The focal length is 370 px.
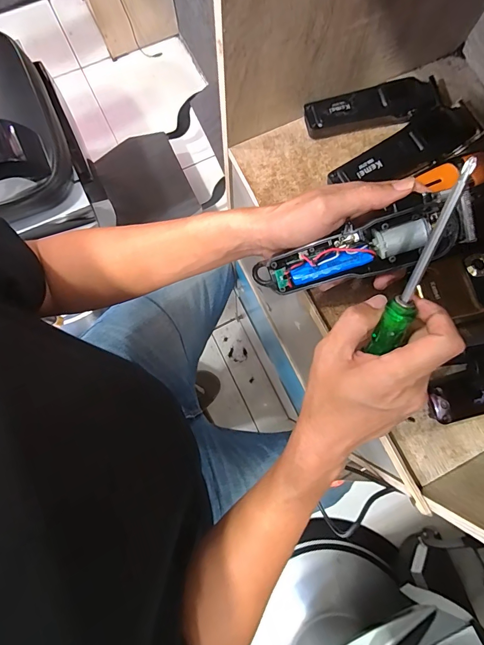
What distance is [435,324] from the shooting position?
0.828 ft

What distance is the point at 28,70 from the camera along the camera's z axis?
30.14 inches

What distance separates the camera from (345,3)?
0.28 metres

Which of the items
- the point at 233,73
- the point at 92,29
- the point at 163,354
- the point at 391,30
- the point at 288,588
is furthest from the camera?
the point at 92,29

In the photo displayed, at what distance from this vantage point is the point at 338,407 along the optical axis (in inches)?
11.02

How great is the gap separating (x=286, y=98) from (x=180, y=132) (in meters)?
0.97

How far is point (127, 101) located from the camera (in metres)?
1.35

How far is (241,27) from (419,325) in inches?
10.11

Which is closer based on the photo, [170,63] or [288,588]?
[288,588]

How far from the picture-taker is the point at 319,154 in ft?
1.26

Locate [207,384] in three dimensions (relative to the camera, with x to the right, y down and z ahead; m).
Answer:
(-0.096, 0.172, 1.042)

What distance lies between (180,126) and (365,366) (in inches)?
45.79

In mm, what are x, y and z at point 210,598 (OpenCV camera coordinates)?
(-28, 246, 340)

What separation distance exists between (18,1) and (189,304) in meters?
1.67

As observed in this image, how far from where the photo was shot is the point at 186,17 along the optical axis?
4.295ft

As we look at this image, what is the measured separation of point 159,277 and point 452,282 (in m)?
0.28

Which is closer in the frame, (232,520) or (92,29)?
(232,520)

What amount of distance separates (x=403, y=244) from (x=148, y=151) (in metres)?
1.12

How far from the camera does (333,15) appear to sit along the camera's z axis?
28.3cm

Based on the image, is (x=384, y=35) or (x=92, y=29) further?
(x=92, y=29)

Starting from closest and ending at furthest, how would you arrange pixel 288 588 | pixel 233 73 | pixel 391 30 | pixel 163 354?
pixel 233 73 < pixel 391 30 < pixel 163 354 < pixel 288 588

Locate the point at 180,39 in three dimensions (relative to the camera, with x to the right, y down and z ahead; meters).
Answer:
(-0.243, -1.126, 1.415)

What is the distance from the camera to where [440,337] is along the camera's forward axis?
9.63 inches
